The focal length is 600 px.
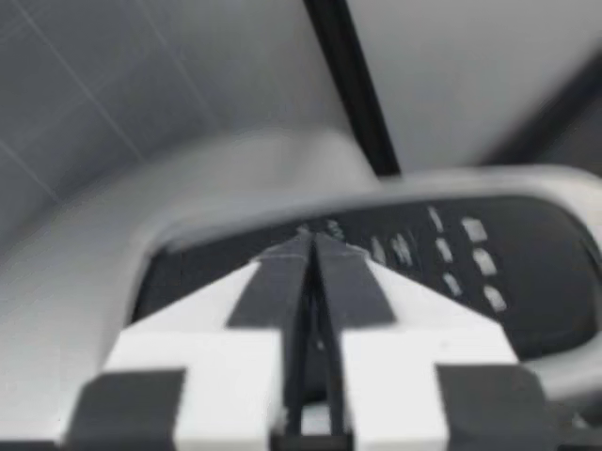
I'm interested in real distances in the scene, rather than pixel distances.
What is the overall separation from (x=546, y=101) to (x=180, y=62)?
0.439m

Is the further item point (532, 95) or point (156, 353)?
point (532, 95)

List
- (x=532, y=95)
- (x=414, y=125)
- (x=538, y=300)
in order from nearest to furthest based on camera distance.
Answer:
(x=538, y=300)
(x=414, y=125)
(x=532, y=95)

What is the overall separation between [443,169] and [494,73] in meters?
0.098

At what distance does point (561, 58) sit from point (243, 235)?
488 millimetres

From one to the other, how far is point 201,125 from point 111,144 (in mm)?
60

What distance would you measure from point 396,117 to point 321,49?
4.06 inches

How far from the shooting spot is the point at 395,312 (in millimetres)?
75

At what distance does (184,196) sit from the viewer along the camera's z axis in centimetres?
29.8

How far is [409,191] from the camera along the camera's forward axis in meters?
0.255

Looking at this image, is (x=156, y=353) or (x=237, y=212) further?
(x=237, y=212)

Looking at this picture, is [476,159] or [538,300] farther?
[476,159]

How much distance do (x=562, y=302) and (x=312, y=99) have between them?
258 mm

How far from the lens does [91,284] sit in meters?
0.283

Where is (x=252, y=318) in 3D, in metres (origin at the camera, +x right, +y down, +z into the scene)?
(-0.008, 0.012, 0.074)

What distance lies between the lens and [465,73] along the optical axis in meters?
0.518

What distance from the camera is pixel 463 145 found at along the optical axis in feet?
1.871

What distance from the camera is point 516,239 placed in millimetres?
227

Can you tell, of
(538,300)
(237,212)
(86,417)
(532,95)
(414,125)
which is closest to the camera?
(86,417)

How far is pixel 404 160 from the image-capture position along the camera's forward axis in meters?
0.515

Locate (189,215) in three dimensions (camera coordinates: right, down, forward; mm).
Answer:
(-61, -3, 283)

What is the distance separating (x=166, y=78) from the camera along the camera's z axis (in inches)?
13.49

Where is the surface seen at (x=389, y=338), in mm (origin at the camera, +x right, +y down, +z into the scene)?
(8, 13, 67)
